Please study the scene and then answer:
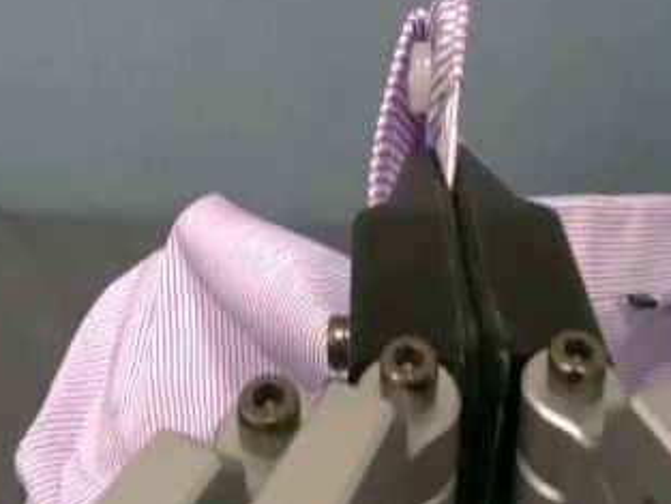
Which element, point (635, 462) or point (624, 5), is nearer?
point (635, 462)

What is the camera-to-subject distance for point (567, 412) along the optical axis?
93 millimetres

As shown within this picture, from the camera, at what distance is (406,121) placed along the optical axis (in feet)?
0.495

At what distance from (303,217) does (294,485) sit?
578 millimetres

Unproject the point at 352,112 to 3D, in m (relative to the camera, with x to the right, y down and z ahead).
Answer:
(0.016, -0.092, 0.607)

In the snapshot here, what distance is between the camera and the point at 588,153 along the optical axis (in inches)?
25.12

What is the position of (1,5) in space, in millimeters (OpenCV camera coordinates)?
(-262, -146, 552)

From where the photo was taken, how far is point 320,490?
0.073m

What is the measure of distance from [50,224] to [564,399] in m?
0.547

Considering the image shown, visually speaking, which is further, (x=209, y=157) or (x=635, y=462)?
(x=209, y=157)

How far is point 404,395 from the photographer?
0.309 feet

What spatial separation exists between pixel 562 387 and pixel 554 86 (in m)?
0.551

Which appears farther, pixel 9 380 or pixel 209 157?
pixel 209 157

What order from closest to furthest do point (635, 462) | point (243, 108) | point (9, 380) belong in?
point (635, 462) → point (9, 380) → point (243, 108)

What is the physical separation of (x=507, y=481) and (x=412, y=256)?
1.20 inches

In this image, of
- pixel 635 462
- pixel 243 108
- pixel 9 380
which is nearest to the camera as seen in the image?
pixel 635 462

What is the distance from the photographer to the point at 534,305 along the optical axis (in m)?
0.107

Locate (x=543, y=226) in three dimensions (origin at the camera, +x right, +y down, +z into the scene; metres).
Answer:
(0.037, -0.003, 0.121)

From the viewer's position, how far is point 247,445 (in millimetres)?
90

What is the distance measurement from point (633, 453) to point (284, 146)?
54.9cm

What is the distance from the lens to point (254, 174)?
0.628m

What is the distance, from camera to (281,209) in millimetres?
644

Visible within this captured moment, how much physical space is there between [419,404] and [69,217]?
537 millimetres
